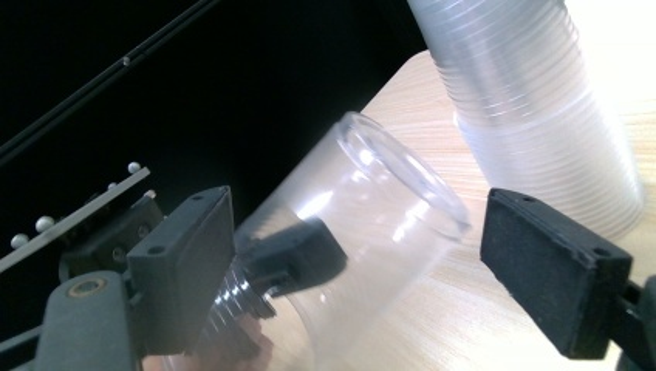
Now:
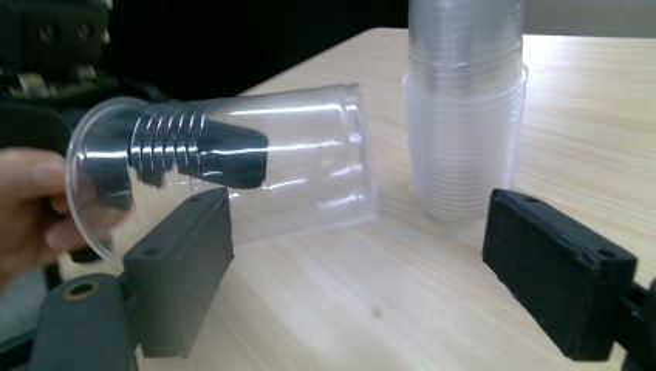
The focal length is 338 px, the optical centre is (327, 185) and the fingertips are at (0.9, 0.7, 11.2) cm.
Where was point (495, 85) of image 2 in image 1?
[563, 94]
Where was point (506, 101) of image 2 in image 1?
[584, 106]
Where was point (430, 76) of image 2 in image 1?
[483, 109]
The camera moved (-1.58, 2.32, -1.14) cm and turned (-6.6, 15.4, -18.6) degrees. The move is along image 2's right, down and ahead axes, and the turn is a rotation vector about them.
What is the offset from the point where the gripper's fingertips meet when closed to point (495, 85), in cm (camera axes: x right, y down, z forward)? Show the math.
In image 1: (563, 94)
Lens distortion: small
Without the rotation = (563, 94) rotated by (6.6, -15.4, 18.6) degrees = (471, 126)
Parallax in y = 126 - 85 = 41 px
Pixels from centre = 126 - 185 = -59 px
Depth = (focal length * move down - pixels from centre * move ahead) / parallax = (338 * 2.32 - (-59) * (-1.14)) / 41 = (784.16 - 67.26) / 41 = 716.9 / 41 = 17.5 cm
Right of the camera = (x - centre x) * depth / focal length = (495 - 327) * 17.5 / 338 = 8.7 cm
Down from the camera = (y - centre y) * depth / focal length = (85 - 185) * 17.5 / 338 = -5.2 cm
Offset = (right, down, depth) - fingertips = (8.7, -5.2, 17.5) - (0.9, 0.7, 11.2) = (7.8, -5.9, 6.3) cm
Is that point where the fingertips would close? no
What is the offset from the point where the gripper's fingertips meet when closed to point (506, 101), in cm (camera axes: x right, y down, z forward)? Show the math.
In image 1: (584, 106)
Lens distortion: small
Without the rotation = (584, 106) rotated by (6.6, -15.4, 18.6) degrees = (482, 142)
Parallax in y = 142 - 101 = 41 px
Pixels from centre = 142 - 185 = -43 px
Depth = (focal length * move down - pixels from centre * move ahead) / parallax = (338 * 2.32 - (-43) * (-1.14)) / 41 = (784.16 - 49.02) / 41 = 735.14 / 41 = 17.9 cm
Right of the camera = (x - centre x) * depth / focal length = (506 - 327) * 17.9 / 338 = 9.5 cm
Down from the camera = (y - centre y) * depth / focal length = (101 - 185) * 17.9 / 338 = -4.4 cm
Offset = (right, down, depth) - fingertips = (9.5, -4.4, 17.9) - (0.9, 0.7, 11.2) = (8.6, -5.1, 6.7) cm
Is that point where the fingertips would close? no
